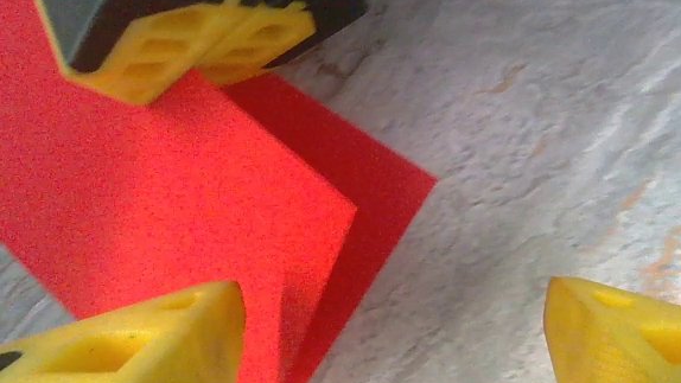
| the red paper seen at (x=131, y=204) approach depth from fingertips | 0.036 meters |
| the red paper seen at (x=131, y=204) sideways distance from gripper | Left: 0.071 meters |
